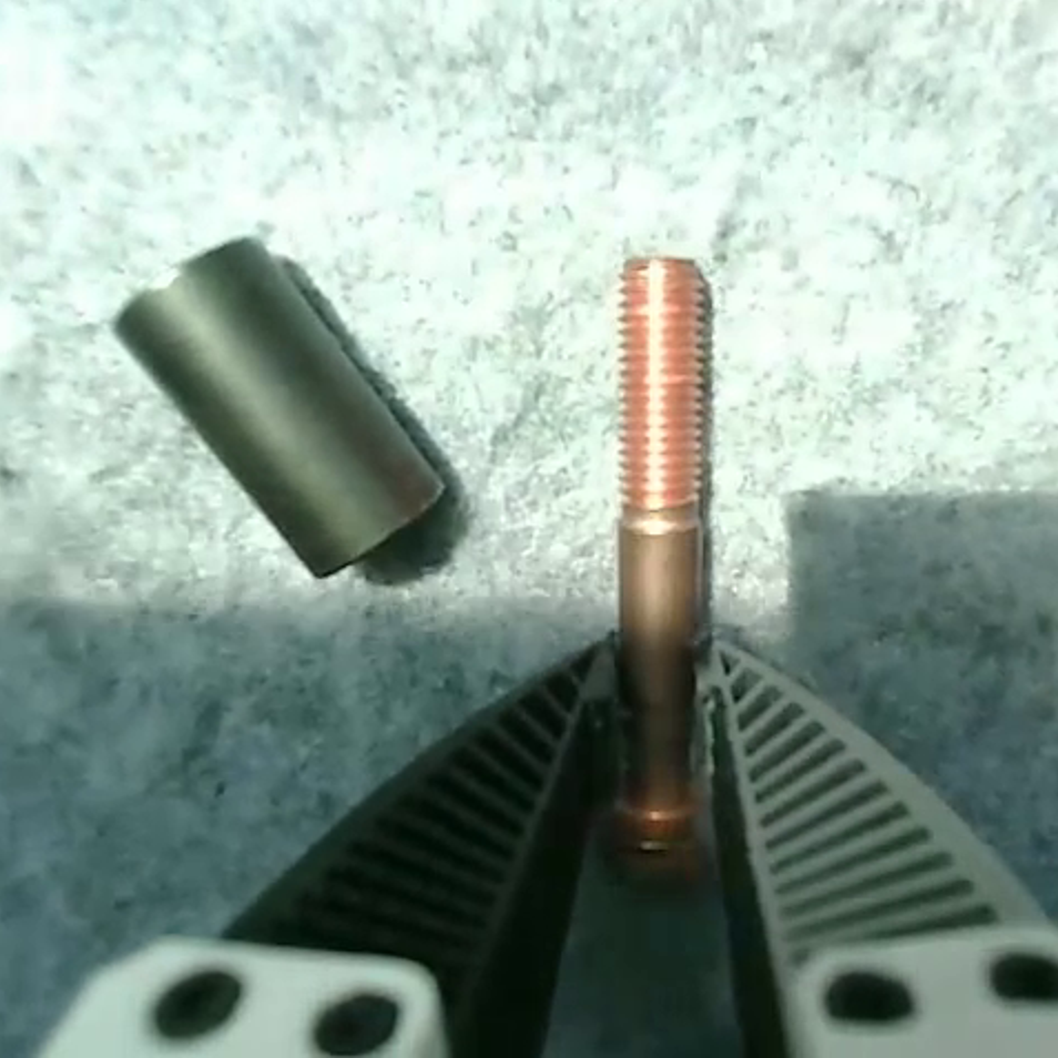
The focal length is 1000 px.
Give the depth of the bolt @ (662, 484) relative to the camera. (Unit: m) around 0.118 metres
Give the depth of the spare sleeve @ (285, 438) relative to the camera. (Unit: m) around 0.106 metres
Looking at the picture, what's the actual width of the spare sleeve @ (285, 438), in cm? around 1.8 centimetres
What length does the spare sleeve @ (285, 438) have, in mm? around 34 millimetres
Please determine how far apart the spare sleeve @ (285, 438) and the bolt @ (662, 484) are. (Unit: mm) around 42 millimetres
